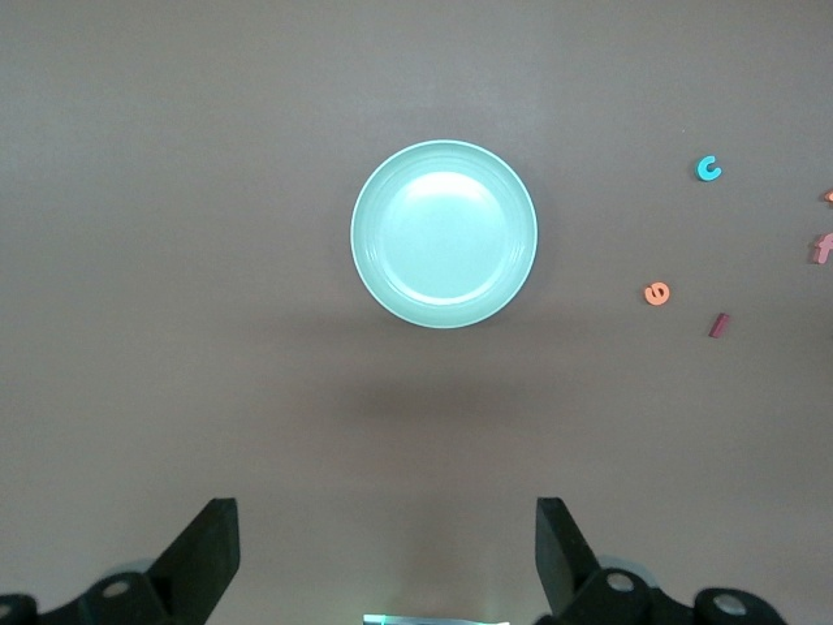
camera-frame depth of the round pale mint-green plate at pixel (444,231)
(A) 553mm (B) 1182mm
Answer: (A) 553mm
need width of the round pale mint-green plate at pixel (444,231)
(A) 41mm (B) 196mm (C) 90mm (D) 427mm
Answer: (B) 196mm
